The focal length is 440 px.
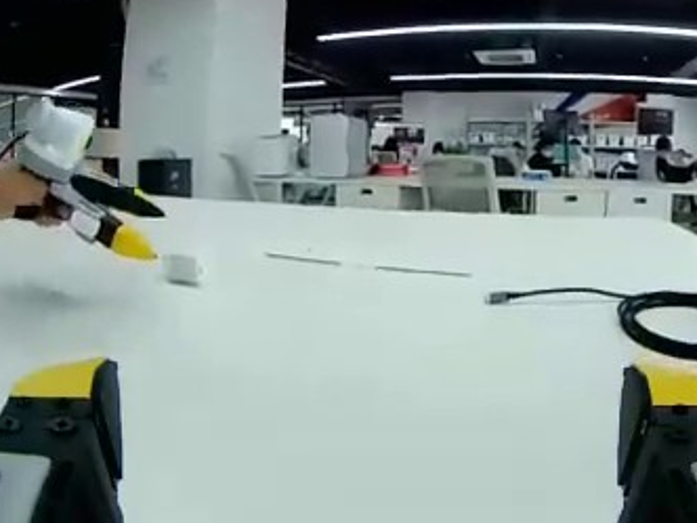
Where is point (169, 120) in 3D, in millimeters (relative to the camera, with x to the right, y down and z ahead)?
(-1412, -1043, 3123)

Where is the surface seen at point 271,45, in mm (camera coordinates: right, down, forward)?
(-697, -1876, 3524)

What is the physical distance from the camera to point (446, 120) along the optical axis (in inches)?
204.92

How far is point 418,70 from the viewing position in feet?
16.366

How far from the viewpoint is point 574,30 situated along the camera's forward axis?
418.6 centimetres

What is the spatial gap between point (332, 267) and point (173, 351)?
0.299 metres

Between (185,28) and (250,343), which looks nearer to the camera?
(250,343)

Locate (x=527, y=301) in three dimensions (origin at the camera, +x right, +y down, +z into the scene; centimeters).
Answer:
(18.5, 4.7, 43.5)

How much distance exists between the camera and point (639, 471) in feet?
0.227

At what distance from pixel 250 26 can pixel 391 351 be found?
142.17 inches

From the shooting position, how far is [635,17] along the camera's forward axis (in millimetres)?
3601

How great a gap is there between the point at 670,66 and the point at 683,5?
1.659 metres

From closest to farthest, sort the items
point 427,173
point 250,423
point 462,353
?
1. point 250,423
2. point 462,353
3. point 427,173

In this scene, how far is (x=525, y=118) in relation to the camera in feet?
16.190

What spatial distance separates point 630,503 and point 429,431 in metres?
0.172

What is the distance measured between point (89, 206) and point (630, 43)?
595.1 centimetres

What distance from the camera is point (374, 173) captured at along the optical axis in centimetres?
308.3

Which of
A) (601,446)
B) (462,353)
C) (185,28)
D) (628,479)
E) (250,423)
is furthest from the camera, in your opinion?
(185,28)

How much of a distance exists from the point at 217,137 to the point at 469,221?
2.594 metres

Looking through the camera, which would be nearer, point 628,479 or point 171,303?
point 628,479

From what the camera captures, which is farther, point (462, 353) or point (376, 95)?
point (376, 95)

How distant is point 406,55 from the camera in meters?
5.115

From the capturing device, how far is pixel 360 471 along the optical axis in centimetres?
19.9
